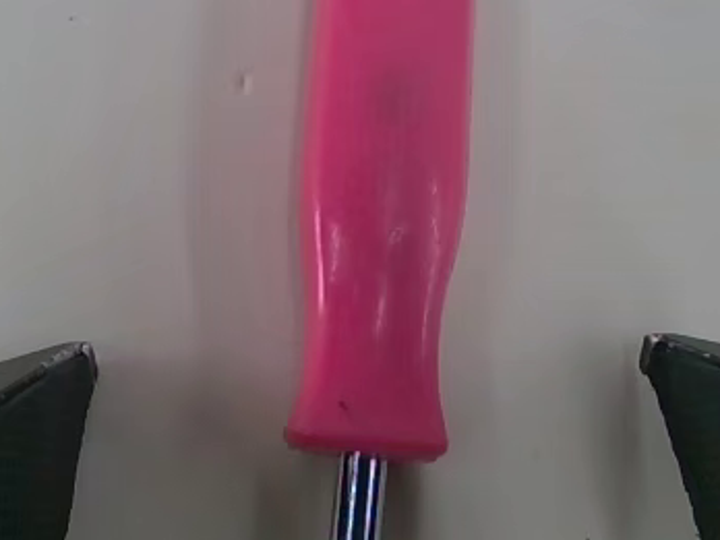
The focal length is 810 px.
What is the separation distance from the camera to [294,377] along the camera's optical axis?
0.100m

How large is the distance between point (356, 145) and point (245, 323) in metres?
0.026

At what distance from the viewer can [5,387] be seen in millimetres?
73

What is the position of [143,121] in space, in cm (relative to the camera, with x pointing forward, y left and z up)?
(10.8, 2.9, 2.0)

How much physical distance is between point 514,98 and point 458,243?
0.080ft

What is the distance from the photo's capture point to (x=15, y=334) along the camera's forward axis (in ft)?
0.324

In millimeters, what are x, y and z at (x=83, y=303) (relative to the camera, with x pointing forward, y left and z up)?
(100, 35, -4)

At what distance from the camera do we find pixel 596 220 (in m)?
0.111

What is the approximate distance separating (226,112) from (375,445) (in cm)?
4.8

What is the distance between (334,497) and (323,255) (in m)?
0.029

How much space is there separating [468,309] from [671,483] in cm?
3.4

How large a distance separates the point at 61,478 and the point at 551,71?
8.2cm

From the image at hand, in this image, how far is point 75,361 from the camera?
9.2 cm

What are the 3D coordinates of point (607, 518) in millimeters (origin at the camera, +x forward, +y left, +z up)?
(103, -31, -31)

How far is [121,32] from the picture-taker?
0.112 meters

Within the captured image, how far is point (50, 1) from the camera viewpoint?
11.2 cm

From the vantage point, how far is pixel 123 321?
100mm

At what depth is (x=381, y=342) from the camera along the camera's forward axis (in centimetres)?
9.5
